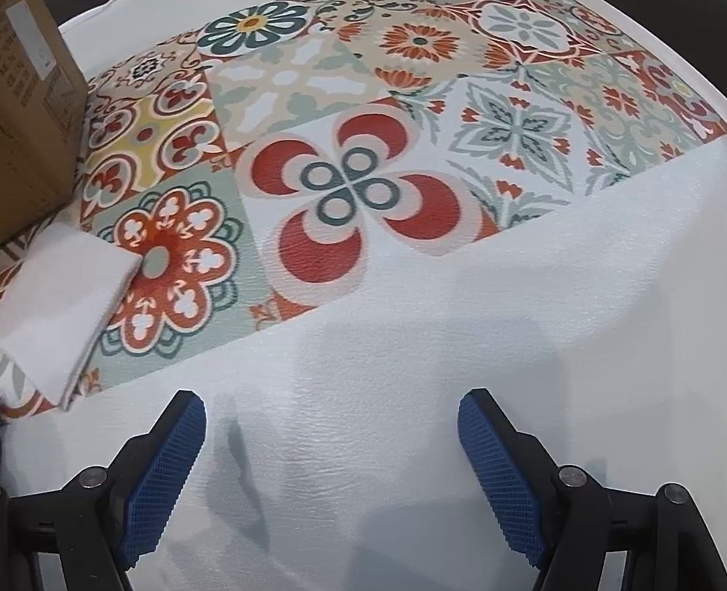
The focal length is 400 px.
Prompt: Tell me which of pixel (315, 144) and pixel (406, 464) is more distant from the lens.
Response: Pixel (315, 144).

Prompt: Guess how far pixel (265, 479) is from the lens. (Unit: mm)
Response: 121 millimetres.

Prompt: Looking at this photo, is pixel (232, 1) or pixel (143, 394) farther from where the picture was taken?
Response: Pixel (232, 1).

